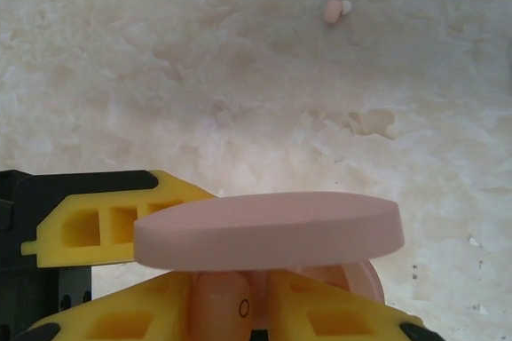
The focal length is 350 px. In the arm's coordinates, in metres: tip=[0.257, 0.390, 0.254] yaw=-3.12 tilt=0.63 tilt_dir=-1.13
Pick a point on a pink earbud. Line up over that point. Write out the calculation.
Pink earbud: pixel (217, 312)
Going straight down, the gripper lands at: (230, 286)
Gap right in the image ≈ 0.001 m
Gap up in the image ≈ -0.002 m
Image right, in the arm's axes = (cos(yaw), sin(yaw)) = (cos(-3.12), sin(-3.12)) = (-1.000, -0.022)
Image up, in the arm's axes = (-sin(yaw), cos(yaw)) = (0.022, -1.000)
Move = gap right * image right + gap up * image up = 0.001 * (-1.000, -0.022) + (-0.002) * (0.022, -1.000) = (-0.001, 0.002) m
New position = tip + move = (0.257, 0.390) + (-0.001, 0.002) = (0.256, 0.392) m
Length of the move = sqrt((-0.001)^2 + 0.002^2) = 0.002 m
Lined up before the move (within 0.02 m)? 0.002 < 0.02, so yes
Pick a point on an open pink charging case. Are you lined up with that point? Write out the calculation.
Open pink charging case: pixel (269, 230)
Going straight down, the gripper lands at: (230, 286)
Gap right in the image ≈ 0.016 m
Gap up in the image ≈ 0.019 m
Image right, in the arm's axes = (cos(yaw), sin(yaw)) = (cos(-3.12), sin(-3.12)) = (-1.000, -0.022)
Image up, in the arm's axes = (-sin(yaw), cos(yaw)) = (0.022, -1.000)
Move = gap right * image right + gap up * image up = 0.016 * (-1.000, -0.022) + 0.019 * (0.022, -1.000) = (-0.016, -0.019) m
New position = tip + move = (0.257, 0.390) + (-0.016, -0.019) = (0.241, 0.371) m
Length of the move = sqrt((-0.016)^2 + (-0.019)^2) = 0.025 m
Lined up (within 0.02 m)? 0.025 >= 0.02, so no
